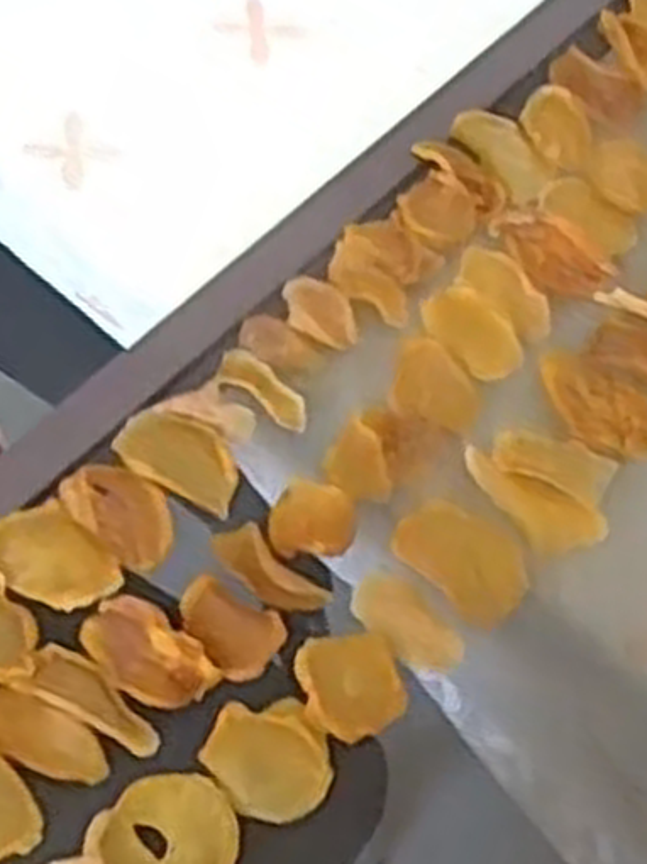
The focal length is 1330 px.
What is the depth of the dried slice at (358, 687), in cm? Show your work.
Edges: (334, 635), (366, 738)
Real span ≈ 2.8 cm
Span in the image = √((366 − 334)² + (738 − 635)²) = 108 px
Depth = focal length × real span / span in the image = 1330 × 2.8 / 108 = 34.5 cm
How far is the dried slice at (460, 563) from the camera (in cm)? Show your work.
Edges: (410, 512), (517, 608)
Real span ≈ 4.0 cm
Span in the image = √((517 − 410)² + (608 − 512)²) = 144 px
Depth = focal length × real span / span in the image = 1330 × 4.0 / 144 = 36.9 cm
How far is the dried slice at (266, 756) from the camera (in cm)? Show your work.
Edges: (200, 761), (330, 761)
Real span ≈ 3.3 cm
Span in the image = 330 − 200 = 130 px
Depth = focal length × real span / span in the image = 1330 × 3.3 / 130 = 33.8 cm
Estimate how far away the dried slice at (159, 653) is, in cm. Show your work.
Edges: (98, 607), (201, 698)
Real span ≈ 3.6 cm
Span in the image = √((201 − 98)² + (698 − 607)²) = 137 px
Depth = focal length × real span / span in the image = 1330 × 3.6 / 137 = 34.9 cm
